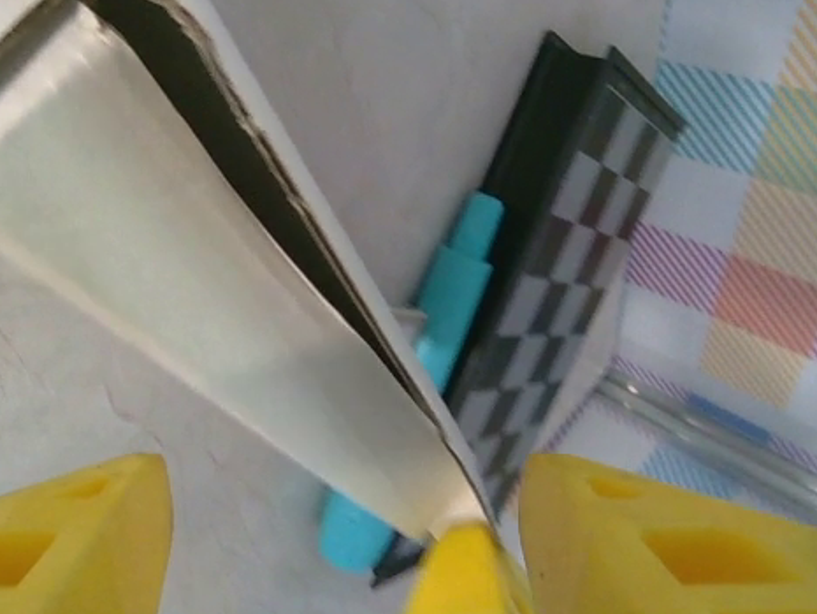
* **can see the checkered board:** YES.
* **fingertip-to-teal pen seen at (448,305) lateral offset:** 62 mm to the right.
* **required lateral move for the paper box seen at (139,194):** Left.
